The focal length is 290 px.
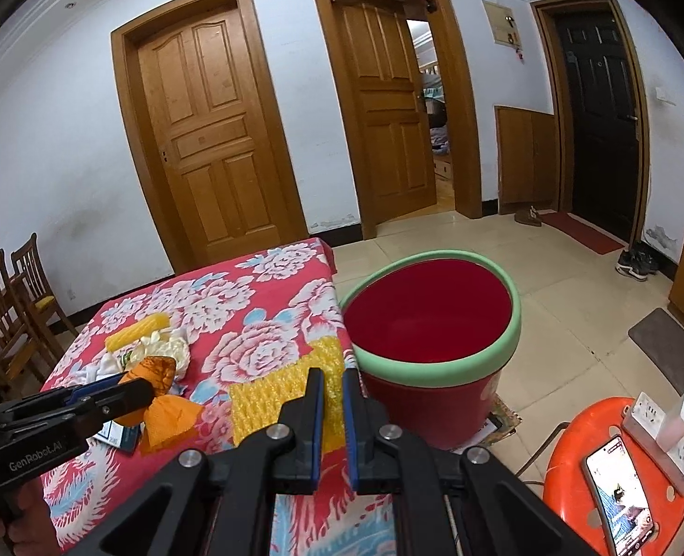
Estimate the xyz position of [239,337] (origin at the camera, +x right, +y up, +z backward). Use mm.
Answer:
(-121, -68, -317)

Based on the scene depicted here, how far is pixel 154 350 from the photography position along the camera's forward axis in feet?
0.817

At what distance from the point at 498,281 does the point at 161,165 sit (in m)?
2.069

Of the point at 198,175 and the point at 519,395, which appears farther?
the point at 198,175

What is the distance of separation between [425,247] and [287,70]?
54.11 inches

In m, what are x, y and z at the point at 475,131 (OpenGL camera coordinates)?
(0.965, 1.072, -1.716)

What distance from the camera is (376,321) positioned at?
0.457 metres

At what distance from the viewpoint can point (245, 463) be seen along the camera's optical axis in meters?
0.057

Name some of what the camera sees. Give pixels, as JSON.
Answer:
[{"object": "yellow foam-net sheet", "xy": [283, 391]}]

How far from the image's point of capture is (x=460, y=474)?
0.059 m

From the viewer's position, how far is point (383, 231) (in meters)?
2.042

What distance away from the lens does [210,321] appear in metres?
0.358

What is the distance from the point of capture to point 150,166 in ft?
4.785

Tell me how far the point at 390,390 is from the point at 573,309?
3.979ft

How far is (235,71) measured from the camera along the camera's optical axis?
1431mm

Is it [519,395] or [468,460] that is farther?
[519,395]

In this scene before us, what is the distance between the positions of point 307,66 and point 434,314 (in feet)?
5.365

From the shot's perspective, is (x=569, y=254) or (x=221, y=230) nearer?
(x=569, y=254)
